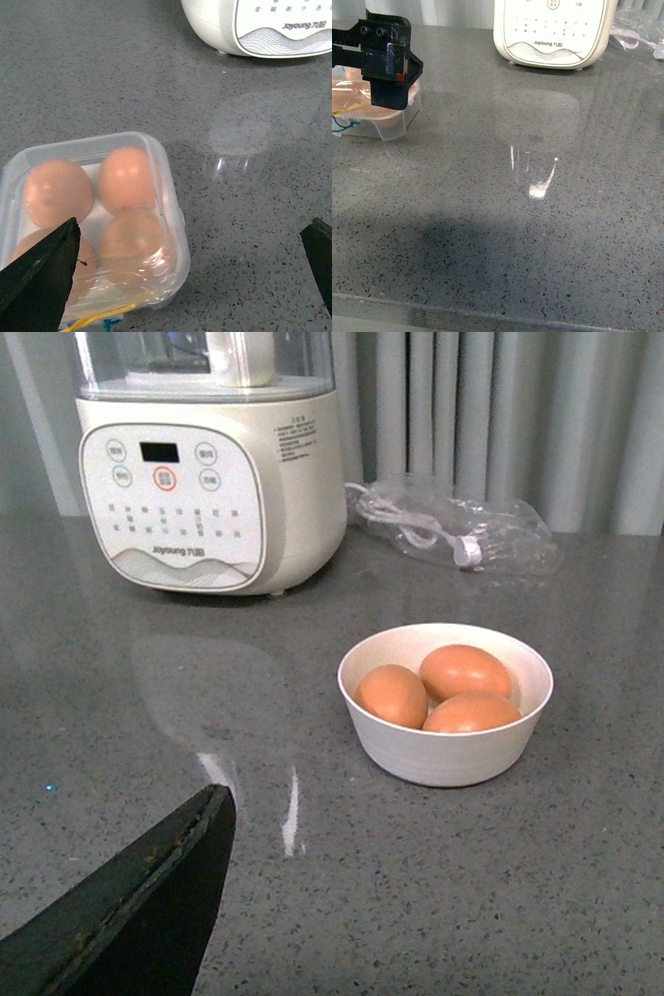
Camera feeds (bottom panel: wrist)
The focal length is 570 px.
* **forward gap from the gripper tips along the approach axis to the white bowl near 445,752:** 14.9 centimeters.
